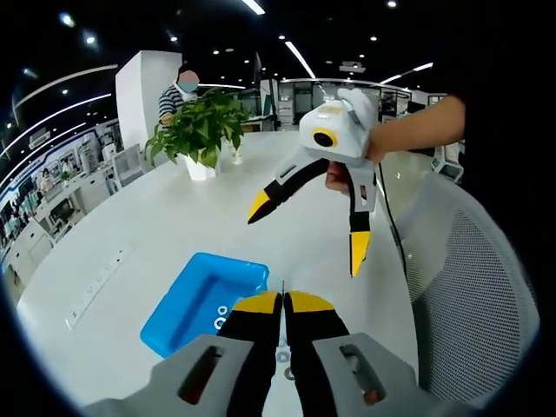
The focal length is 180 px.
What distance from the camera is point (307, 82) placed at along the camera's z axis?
5.09 meters

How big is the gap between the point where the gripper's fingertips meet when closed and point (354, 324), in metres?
0.15

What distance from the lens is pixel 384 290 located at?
0.754ft

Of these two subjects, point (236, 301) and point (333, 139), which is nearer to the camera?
point (333, 139)

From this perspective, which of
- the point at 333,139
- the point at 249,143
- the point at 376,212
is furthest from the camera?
the point at 249,143

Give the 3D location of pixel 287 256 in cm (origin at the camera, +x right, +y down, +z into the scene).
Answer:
(1.2, 8.4, 31.5)

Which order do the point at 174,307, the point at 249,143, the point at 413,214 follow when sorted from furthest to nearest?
the point at 249,143
the point at 413,214
the point at 174,307

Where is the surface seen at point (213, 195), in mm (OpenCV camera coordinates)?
(-211, -44, 542)

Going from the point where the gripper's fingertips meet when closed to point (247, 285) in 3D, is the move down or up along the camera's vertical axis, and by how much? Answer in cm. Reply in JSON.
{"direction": "down", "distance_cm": 5.7}

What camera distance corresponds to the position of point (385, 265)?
0.27m

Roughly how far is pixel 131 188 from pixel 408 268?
3.670 ft

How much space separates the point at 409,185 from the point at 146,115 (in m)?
4.25

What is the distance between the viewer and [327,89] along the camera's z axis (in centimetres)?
505.1

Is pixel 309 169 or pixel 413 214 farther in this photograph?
pixel 413 214

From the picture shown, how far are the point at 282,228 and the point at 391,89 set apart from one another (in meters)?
6.48

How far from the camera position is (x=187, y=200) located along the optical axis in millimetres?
527

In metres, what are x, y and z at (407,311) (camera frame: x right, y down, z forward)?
(0.184, 0.149, 0.188)

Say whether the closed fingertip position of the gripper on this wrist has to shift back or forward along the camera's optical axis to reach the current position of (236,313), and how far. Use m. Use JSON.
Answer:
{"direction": "back", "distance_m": 0.039}

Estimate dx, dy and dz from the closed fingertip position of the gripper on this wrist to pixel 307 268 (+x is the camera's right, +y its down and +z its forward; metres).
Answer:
(0.040, 0.039, 0.172)

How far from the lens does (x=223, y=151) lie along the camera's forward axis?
1.06 metres

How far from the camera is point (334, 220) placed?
0.40 m

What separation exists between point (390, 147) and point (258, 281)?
270 mm

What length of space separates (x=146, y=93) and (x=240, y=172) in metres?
2.85

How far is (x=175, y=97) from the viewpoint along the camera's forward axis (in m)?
1.04

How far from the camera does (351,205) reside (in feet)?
0.65

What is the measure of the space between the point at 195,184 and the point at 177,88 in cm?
101.1
